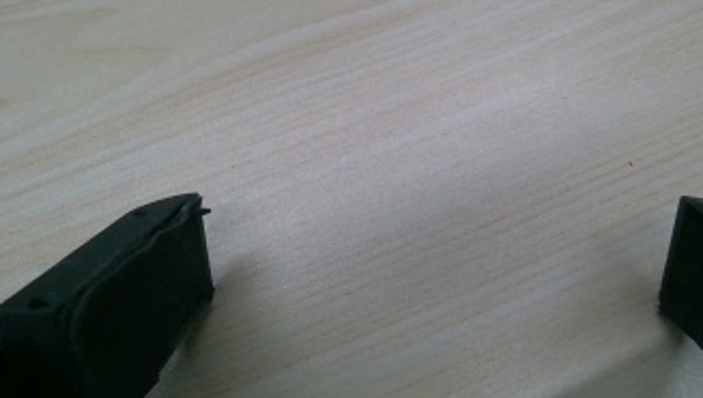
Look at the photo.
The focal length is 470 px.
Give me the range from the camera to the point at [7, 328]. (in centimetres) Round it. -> 6 cm
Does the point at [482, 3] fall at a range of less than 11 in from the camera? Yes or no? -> Yes
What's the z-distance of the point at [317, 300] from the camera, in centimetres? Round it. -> 10 cm
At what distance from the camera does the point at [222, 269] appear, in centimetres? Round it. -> 11 cm
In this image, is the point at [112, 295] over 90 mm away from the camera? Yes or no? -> No
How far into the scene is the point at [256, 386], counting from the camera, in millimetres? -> 96 mm
